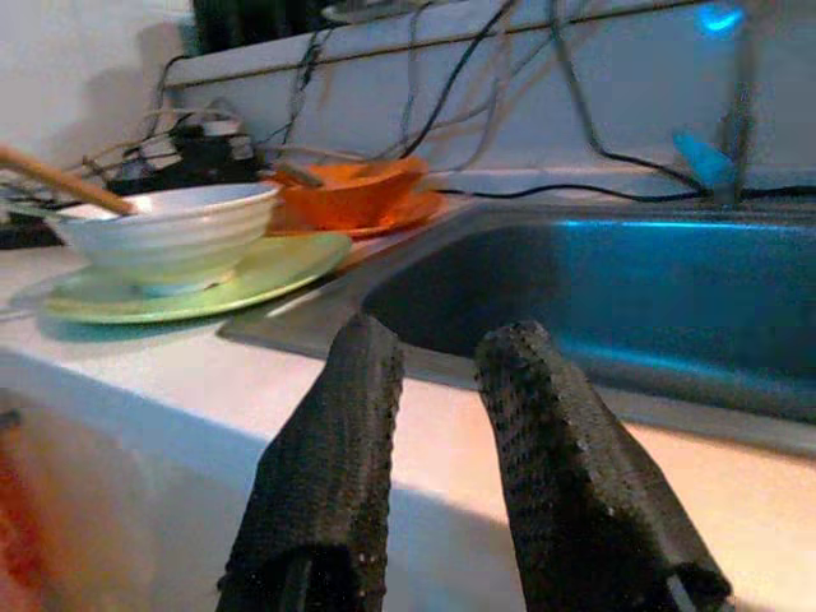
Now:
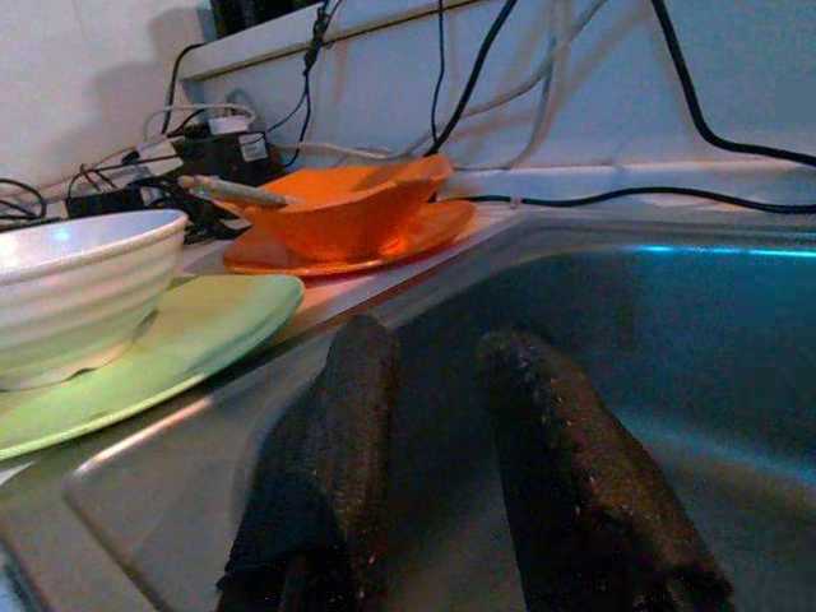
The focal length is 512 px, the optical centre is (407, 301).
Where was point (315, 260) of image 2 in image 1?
[333, 228]
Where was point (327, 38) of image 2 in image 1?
[314, 63]
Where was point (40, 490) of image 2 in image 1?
[243, 327]
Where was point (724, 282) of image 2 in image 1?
[611, 243]
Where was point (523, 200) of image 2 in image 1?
[473, 193]
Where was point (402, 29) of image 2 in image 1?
[380, 61]
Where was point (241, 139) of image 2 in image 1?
[231, 141]
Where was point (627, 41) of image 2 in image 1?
[547, 83]
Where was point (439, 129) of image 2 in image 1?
[411, 138]
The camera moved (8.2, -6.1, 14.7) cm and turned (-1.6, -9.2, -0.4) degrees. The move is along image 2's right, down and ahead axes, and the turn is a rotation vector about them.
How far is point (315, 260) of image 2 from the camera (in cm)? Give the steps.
In image 1: (333, 228)
Lens distortion: small
Corrected for the turn = (333, 228) rotated by (1.6, 9.2, 0.4) degrees = (416, 214)
Parallax in x = 416 - 315 = 101 px
Pixels from centre = 416 - 407 = 9 px
Depth = (focal length × move right - pixels from centre × move ahead) / parallax = (512 × 8.2 - 9 × 14.7) / 101 = (4198.4 - 132.3) / 101 = 4066.1 / 101 = 40.3 cm
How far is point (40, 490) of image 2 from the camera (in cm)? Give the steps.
In image 1: (243, 327)
Lens distortion: small
Corrected for the turn = (243, 327) rotated by (1.6, 9.2, 0.4) degrees = (330, 311)
Parallax in x = 330 - 40 = 290 px
Pixels from centre = 330 - 407 = -77 px
Depth = (focal length × move right - pixels from centre × move ahead) / parallax = (512 × 8.2 - (-77) × 14.7) / 290 = (4198.4 - (-1131.9)) / 290 = 5330.3 / 290 = 18.4 cm
